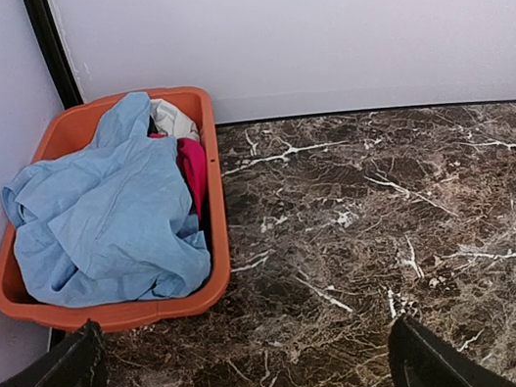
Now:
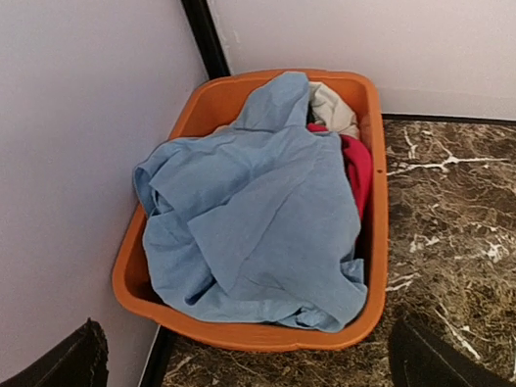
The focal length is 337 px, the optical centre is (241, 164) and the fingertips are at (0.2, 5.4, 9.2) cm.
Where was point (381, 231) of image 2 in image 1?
[218, 208]
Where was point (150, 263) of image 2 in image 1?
[22, 269]
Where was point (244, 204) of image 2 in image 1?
[91, 198]
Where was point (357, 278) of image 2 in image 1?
[201, 246]
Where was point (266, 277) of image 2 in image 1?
[113, 249]
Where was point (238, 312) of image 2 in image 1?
[102, 294]
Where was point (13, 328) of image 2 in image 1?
out of view
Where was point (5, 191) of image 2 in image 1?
out of view
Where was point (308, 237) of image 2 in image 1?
[146, 213]
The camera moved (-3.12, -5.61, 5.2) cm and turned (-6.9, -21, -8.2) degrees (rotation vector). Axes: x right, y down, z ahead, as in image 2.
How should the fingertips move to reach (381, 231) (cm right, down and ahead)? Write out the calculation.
In image 1: (218, 208)
Lens distortion: too large to triangulate
Estimated depth ≈ 30.2 cm
Right of the camera ≈ 13.5 cm
Down from the camera ≈ 6.5 cm
From the fingertips = (right, down, depth) - fingertips = (13.5, 6.5, 30.2) - (0.2, 5.4, 9.2) = (13.3, 1.1, 21.0) cm
Between the fingers? no
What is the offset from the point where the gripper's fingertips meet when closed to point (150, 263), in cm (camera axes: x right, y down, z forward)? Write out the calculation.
In image 1: (22, 269)
Lens distortion: too large to triangulate
Estimated depth ≈ 33.4 cm
Right of the camera ≈ -9.6 cm
Down from the camera ≈ 10.4 cm
From the fingertips = (right, down, depth) - fingertips = (-9.6, 10.4, 33.4) - (0.2, 5.4, 9.2) = (-9.8, 5.0, 24.2) cm
Between the fingers? no
